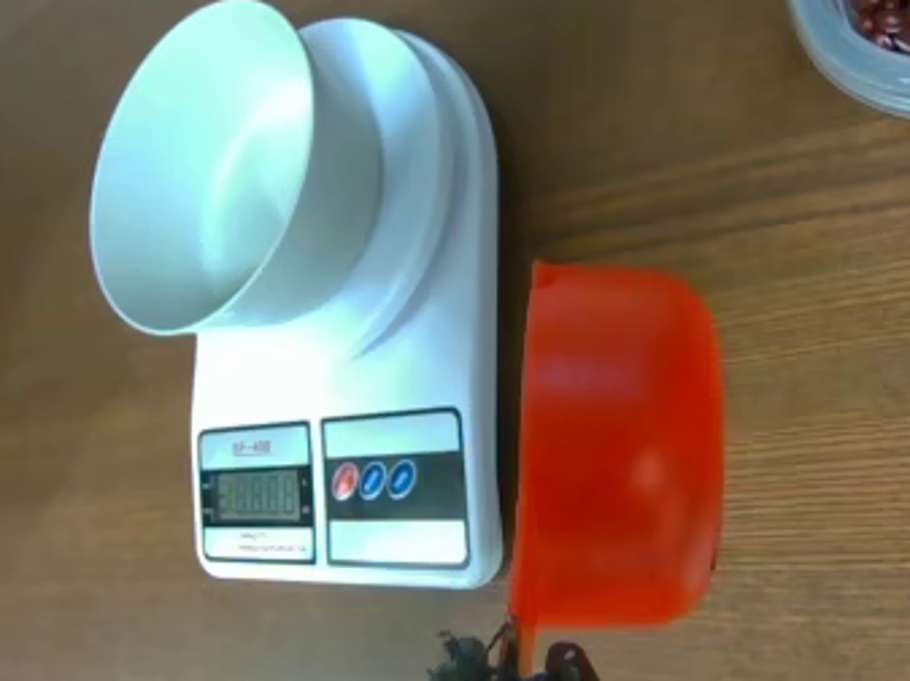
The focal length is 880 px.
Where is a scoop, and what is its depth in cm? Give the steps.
Pixel: (619, 531)
Endpoints: (521, 457), (721, 468)
Span in the image = sqrt((721 - 521)**2 + (468 - 457)**2) = 200 px
Real span ~ 2.7 cm
Depth = focal length * real span / span in the image = 880 * 2.7 / 200 = 11.9 cm
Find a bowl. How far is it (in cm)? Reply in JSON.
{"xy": [241, 149], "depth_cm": 35.9}
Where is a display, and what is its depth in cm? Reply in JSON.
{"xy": [257, 490], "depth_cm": 35.7}
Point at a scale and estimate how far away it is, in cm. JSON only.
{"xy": [341, 417], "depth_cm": 33.4}
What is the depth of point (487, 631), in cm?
31.0
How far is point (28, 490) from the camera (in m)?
0.486
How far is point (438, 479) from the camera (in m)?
0.307
